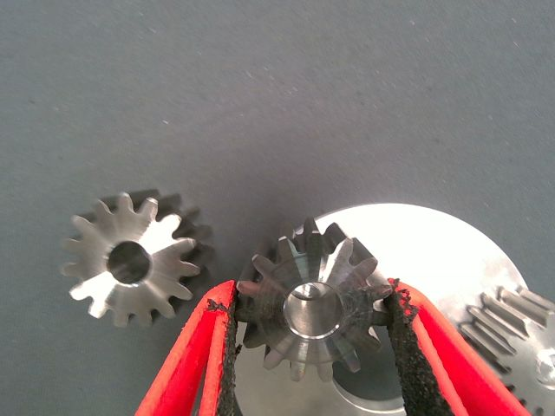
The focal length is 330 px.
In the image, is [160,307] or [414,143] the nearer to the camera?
[160,307]

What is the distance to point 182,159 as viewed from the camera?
144mm

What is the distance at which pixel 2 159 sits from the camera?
14.4cm

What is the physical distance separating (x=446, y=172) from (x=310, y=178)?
60 millimetres

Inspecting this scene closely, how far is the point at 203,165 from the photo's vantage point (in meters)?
0.144

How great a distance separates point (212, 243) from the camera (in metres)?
0.148

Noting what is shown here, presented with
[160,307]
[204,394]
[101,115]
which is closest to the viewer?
[204,394]

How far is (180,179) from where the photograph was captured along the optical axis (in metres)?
0.145

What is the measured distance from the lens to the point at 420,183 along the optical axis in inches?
5.72

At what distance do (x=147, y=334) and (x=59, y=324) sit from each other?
0.137 feet

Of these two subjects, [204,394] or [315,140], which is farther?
[315,140]

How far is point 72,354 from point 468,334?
17.8cm

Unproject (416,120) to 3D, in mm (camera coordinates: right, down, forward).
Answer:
(57, -36, 142)

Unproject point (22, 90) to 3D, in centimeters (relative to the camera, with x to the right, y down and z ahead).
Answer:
(-11.1, -4.8, 14.0)

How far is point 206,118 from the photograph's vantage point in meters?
0.142

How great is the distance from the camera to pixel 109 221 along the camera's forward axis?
0.117 m

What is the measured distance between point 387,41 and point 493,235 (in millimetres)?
97

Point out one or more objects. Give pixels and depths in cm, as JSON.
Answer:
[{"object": "smaller gear", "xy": [314, 305], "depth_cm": 8.6}]
